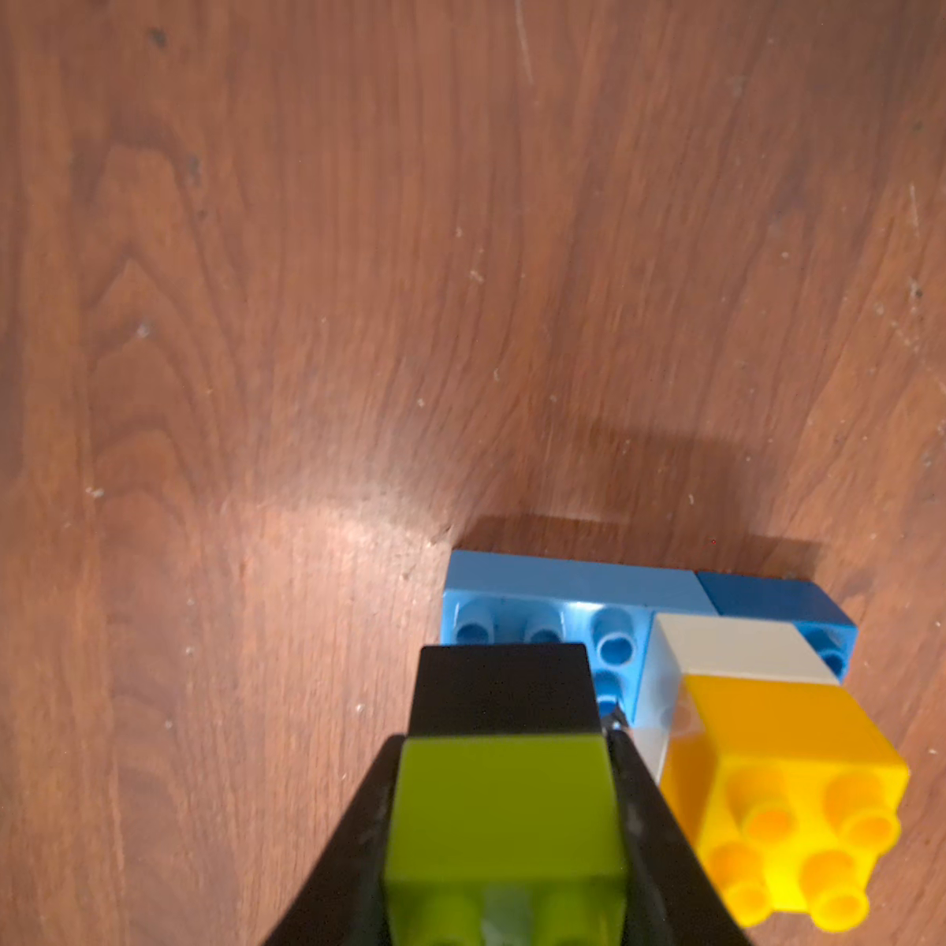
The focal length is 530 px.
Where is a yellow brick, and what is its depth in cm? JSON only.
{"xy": [787, 753], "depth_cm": 8.1}
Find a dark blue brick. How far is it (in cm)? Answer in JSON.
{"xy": [778, 599], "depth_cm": 12.7}
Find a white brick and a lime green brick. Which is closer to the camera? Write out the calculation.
White brick: at (737, 648), depth: about 10.5 cm
Lime green brick: at (503, 810), depth: about 7.1 cm
Compare the depths: 7.1 < 10.5
Answer: lime green brick
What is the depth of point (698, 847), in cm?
8.5
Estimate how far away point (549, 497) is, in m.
0.132
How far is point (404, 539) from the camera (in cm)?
13.4
